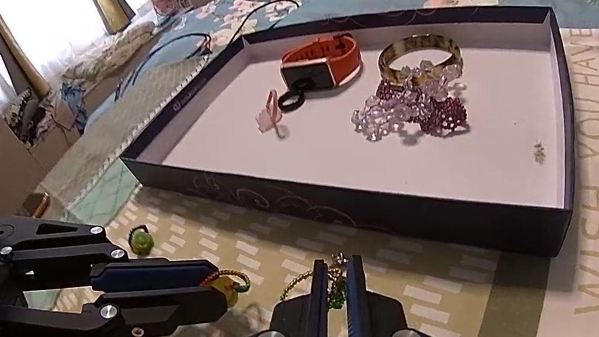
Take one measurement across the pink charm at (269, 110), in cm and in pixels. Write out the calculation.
Physical span ~ 2.9 cm
Edges: (268, 130), (271, 90)
Span in the image = sqrt((271 - 268)**2 + (130 - 90)**2) = 40 px
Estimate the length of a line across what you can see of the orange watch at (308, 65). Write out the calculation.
Physical span ~ 6.2 cm
Edges: (280, 70), (360, 57)
Span in the image = sqrt((360 - 280)**2 + (70 - 57)**2) = 81 px
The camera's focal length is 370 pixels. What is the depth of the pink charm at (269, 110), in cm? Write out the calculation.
Distance from the camera = focal length * physical span / span in the image = 370 * 2.9 / 40 = 26.8 cm
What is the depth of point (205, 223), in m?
0.216
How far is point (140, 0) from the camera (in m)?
2.185
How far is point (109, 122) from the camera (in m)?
0.414
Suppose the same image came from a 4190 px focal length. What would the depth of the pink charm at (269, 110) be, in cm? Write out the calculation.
Distance from the camera = focal length * physical span / span in the image = 4190 * 2.9 / 40 = 303.8 cm
